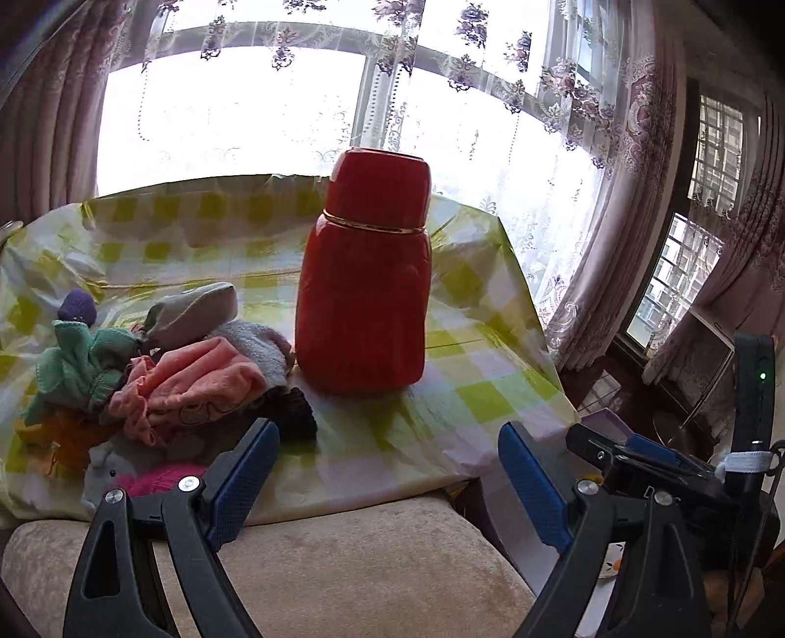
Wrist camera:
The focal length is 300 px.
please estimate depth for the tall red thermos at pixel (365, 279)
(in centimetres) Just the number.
23.5
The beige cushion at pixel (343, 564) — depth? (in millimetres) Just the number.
141
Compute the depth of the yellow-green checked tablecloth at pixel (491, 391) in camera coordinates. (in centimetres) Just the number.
34.5
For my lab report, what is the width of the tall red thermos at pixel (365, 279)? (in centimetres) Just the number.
11.4
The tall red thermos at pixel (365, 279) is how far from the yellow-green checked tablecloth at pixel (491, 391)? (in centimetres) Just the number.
21.1
